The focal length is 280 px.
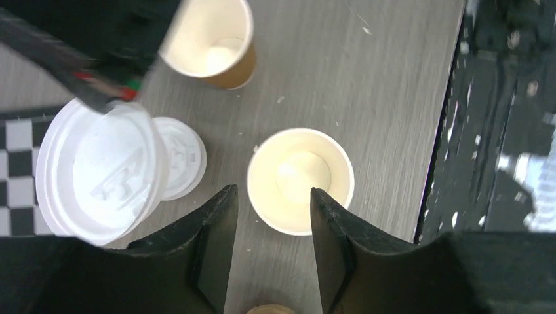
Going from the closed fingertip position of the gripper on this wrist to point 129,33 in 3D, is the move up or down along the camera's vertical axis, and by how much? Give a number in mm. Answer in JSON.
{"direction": "up", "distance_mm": 63}

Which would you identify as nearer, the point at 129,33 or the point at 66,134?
the point at 129,33

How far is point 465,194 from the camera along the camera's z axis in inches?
11.83

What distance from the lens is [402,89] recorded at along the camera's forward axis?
12.35 inches

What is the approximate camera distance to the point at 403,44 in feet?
1.03

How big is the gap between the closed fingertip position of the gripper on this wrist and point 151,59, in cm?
8.4

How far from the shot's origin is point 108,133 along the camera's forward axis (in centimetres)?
17.4

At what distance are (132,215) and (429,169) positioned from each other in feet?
0.95

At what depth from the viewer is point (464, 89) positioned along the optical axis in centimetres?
30.4

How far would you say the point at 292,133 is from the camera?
23.6 cm

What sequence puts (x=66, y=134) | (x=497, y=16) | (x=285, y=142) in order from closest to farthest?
(x=66, y=134), (x=285, y=142), (x=497, y=16)

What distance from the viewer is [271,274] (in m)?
0.33

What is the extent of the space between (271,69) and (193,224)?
273 millimetres

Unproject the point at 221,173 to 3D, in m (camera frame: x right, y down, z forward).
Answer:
(-0.066, 0.017, 0.337)

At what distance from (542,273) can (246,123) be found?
0.32 m

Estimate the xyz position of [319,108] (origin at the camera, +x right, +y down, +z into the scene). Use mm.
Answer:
(48, -57, 325)

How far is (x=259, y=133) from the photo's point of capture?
0.33 meters

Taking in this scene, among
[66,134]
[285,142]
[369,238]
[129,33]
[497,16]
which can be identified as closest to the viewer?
[369,238]

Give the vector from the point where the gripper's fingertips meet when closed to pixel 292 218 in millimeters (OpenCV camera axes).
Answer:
(15, 37, 107)

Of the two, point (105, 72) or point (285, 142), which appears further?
point (285, 142)

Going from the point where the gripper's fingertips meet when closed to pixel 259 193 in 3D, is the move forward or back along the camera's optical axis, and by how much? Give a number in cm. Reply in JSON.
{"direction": "forward", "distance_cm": 9.8}

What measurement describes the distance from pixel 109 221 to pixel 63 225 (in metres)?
0.03

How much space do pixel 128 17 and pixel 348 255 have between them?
107 millimetres

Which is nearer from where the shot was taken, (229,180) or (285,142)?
(285,142)

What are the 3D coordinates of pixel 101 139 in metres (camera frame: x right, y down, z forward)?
(-0.110, -0.012, 0.176)

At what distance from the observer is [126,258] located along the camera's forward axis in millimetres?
43

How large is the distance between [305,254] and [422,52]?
261 mm
